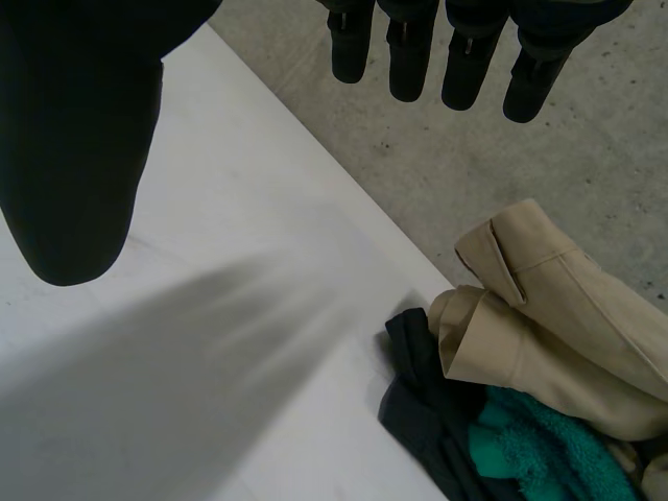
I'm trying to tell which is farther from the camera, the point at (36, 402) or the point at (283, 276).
The point at (283, 276)
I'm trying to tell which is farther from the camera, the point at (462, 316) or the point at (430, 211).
The point at (430, 211)
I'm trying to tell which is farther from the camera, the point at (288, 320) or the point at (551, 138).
The point at (551, 138)
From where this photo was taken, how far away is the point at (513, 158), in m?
Around 0.608 m
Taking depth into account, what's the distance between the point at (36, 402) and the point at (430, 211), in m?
Around 0.595 m
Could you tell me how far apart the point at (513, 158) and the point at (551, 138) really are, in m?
Around 0.057 m
